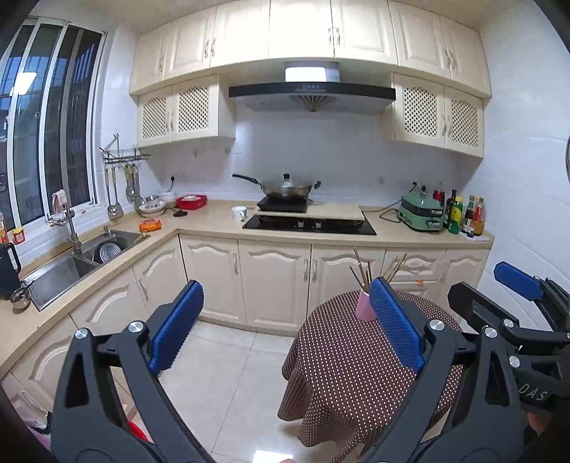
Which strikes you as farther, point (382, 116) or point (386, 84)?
point (382, 116)

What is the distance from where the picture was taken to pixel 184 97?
3.982ft

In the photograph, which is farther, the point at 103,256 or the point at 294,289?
the point at 294,289

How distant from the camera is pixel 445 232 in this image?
114.4 centimetres

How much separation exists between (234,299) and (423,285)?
46.44 inches

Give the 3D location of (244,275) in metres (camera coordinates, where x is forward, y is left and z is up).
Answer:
(1.234, 0.245, -0.322)

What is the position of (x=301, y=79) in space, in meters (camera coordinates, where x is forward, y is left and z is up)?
(1.033, -0.084, 0.774)

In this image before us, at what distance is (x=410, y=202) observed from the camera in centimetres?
120.5

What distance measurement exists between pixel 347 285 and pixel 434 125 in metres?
1.105

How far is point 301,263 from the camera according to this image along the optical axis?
115.2 cm

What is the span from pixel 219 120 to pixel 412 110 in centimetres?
119.3

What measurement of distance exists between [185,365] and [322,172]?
5.266ft

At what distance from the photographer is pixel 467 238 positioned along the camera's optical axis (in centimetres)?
102.4

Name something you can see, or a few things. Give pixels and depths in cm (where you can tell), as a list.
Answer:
- white tiled floor (228, 385): 95.3 cm
- round table (356, 367): 45.6 cm
- wok (285, 187): 124.0 cm
- pink cup (362, 309): 62.6 cm
- green appliance (422, 212): 110.6 cm
- sink (71, 264)

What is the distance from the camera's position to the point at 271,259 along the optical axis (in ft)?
3.851

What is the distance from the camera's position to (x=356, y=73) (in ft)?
3.560

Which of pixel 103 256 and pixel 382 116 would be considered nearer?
pixel 103 256

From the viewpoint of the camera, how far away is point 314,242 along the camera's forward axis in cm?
109.8
